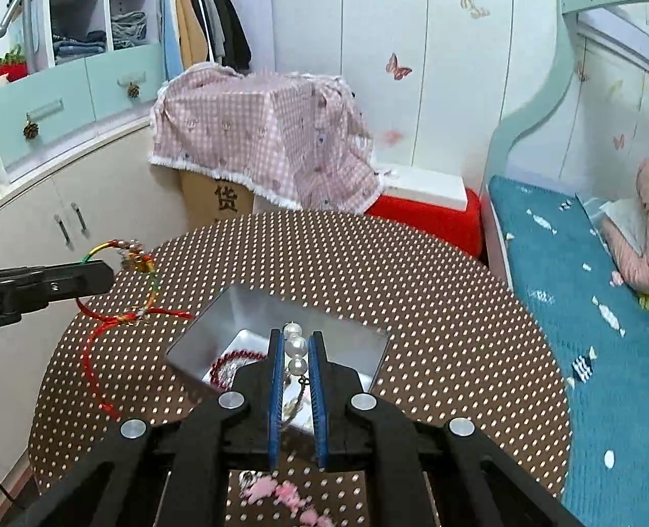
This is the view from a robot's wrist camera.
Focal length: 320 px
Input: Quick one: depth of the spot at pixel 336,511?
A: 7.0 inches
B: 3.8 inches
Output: A: 7.0 inches
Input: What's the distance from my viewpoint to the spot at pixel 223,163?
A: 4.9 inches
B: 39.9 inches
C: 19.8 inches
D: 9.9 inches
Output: B: 39.9 inches
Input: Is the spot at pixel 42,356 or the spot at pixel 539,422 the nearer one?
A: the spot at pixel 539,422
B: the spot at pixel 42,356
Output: A: the spot at pixel 539,422
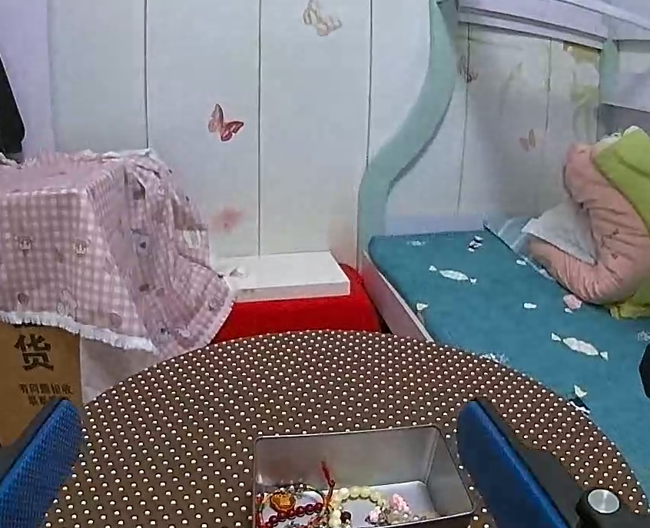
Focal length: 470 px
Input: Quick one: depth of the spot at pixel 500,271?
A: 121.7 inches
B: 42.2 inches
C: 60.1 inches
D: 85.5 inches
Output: C: 60.1 inches
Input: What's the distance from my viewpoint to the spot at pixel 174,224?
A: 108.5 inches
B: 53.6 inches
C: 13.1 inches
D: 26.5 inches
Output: B: 53.6 inches
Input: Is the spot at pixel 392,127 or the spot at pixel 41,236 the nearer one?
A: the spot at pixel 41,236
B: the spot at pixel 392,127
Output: A: the spot at pixel 41,236
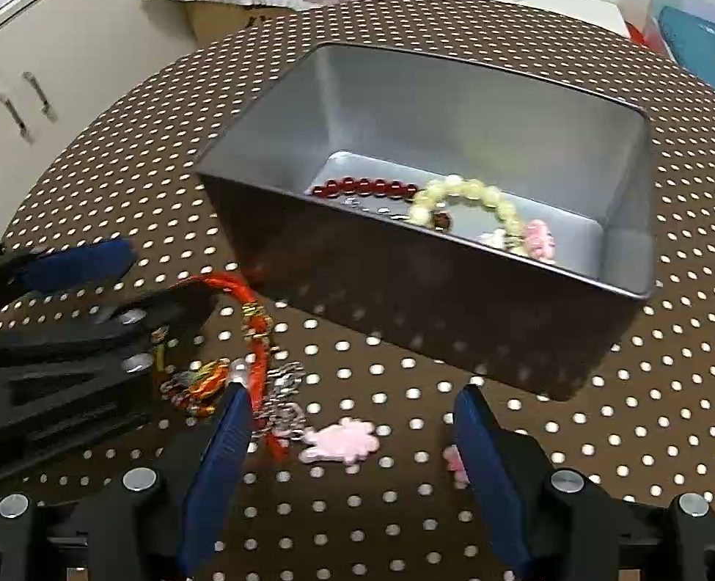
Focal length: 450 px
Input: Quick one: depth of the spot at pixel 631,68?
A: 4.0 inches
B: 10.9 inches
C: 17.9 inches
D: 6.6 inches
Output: B: 10.9 inches
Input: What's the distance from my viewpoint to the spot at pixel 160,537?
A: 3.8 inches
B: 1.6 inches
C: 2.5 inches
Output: C: 2.5 inches
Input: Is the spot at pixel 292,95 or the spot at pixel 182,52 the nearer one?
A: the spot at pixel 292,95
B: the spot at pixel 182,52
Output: A: the spot at pixel 292,95
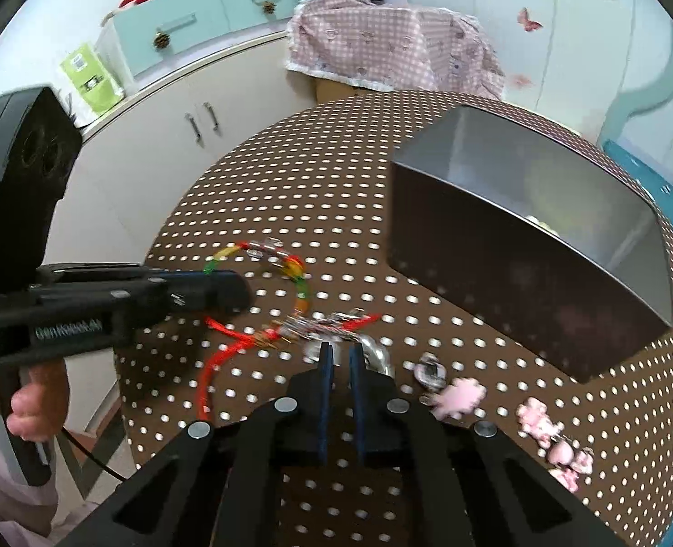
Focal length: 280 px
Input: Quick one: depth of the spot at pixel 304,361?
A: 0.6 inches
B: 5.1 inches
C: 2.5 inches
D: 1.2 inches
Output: B: 5.1 inches
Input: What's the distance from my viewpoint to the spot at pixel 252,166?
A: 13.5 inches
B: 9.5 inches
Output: B: 9.5 inches
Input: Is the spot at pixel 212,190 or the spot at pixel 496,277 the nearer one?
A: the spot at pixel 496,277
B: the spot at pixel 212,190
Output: A: the spot at pixel 496,277
